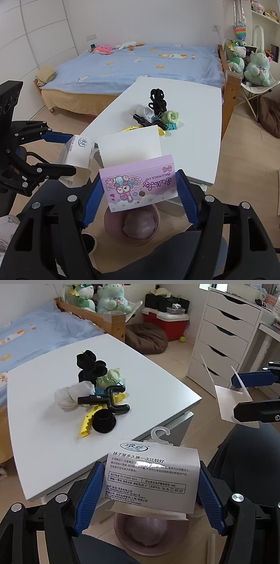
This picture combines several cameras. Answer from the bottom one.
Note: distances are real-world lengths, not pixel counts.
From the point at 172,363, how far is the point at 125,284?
0.940 meters

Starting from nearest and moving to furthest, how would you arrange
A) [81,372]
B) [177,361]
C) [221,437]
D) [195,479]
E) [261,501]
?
1. [195,479]
2. [261,501]
3. [81,372]
4. [221,437]
5. [177,361]

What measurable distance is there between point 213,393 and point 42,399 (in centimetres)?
105.5

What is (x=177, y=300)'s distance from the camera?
51.09 inches

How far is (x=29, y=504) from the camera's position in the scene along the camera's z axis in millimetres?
561

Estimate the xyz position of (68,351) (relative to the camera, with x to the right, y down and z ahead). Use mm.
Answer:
(-202, -202, 406)

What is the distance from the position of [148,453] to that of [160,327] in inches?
64.53

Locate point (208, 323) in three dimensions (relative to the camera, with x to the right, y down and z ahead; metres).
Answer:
(0.405, -0.610, 0.809)

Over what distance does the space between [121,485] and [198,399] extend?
0.831 feet

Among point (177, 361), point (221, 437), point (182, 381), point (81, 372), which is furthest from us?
point (177, 361)

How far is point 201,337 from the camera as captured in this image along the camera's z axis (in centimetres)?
91.0

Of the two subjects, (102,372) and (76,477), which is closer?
(76,477)

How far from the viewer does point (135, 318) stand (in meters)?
1.528

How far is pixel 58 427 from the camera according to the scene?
0.247 meters

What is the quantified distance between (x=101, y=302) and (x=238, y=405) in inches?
53.24

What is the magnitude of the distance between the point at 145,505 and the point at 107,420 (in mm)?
160

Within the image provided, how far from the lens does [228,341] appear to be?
2.535ft

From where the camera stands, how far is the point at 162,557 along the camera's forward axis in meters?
0.481

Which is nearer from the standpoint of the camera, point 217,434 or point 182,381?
point 217,434

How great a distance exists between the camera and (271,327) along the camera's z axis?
57.0 cm

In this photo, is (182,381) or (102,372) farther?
(182,381)

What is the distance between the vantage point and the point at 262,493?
0.191m

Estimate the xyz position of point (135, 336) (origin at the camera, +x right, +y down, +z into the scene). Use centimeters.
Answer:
(-4.8, -76.7, 131.9)
